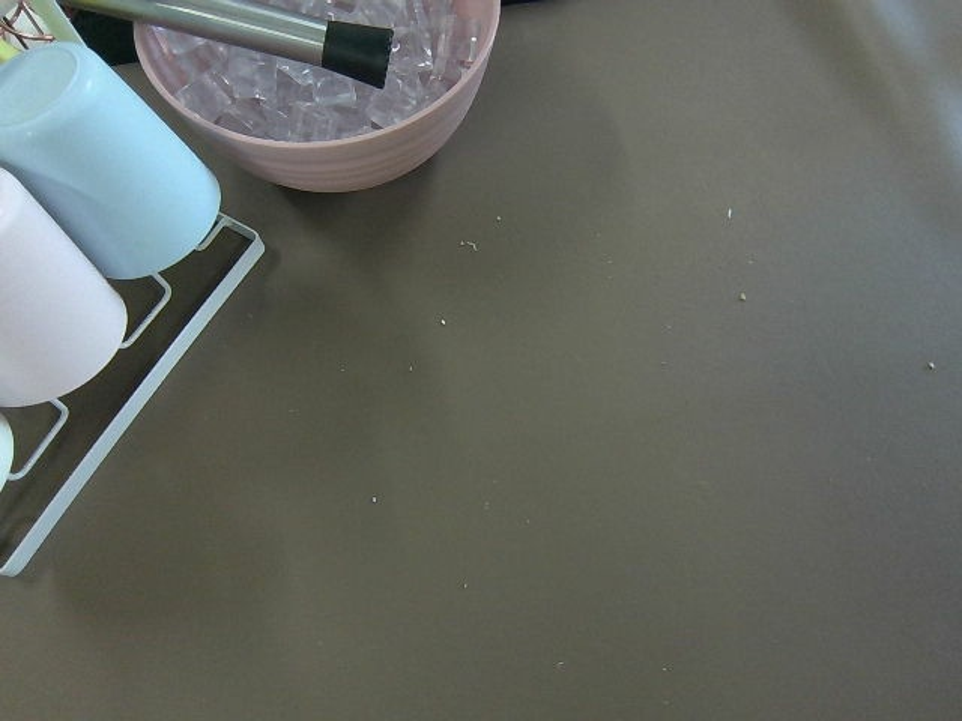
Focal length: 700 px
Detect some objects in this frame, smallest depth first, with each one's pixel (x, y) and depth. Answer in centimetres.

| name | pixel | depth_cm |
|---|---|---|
| white cup | [62, 322] | 28.8 |
| light blue cup | [119, 182] | 29.3 |
| white cup | [6, 437] | 29.8 |
| pink bowl | [379, 156] | 37.1 |
| white metal rack | [35, 497] | 37.3 |
| silver metal tube | [359, 53] | 38.2 |

